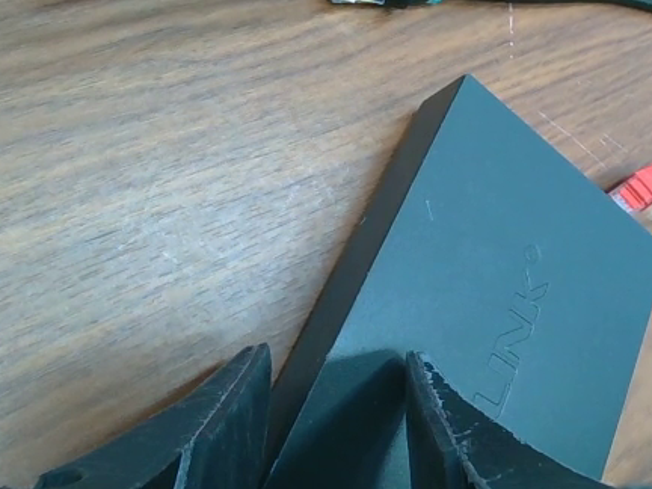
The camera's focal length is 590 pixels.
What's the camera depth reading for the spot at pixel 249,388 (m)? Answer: 0.116
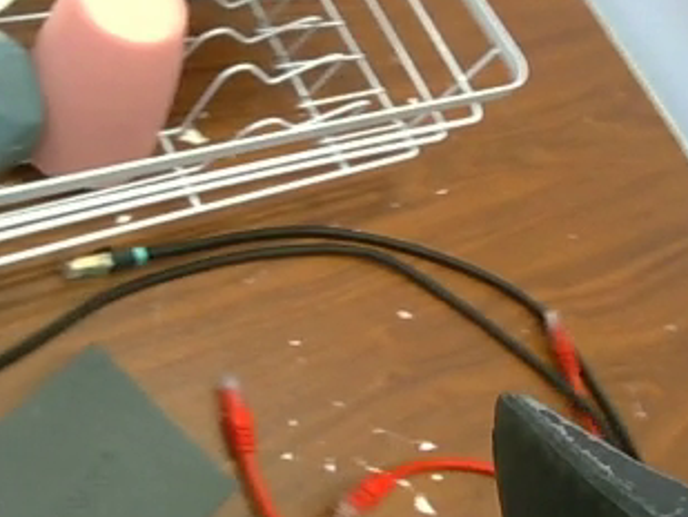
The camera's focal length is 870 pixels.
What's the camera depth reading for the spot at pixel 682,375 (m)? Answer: 0.638
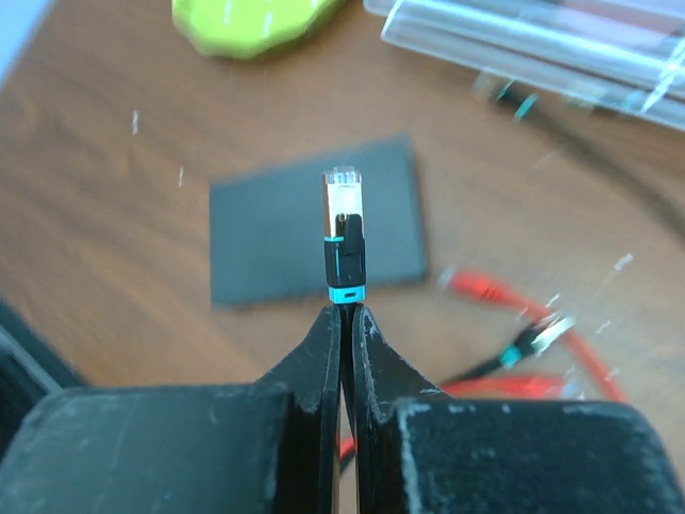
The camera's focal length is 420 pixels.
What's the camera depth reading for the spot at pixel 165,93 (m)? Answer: 0.398
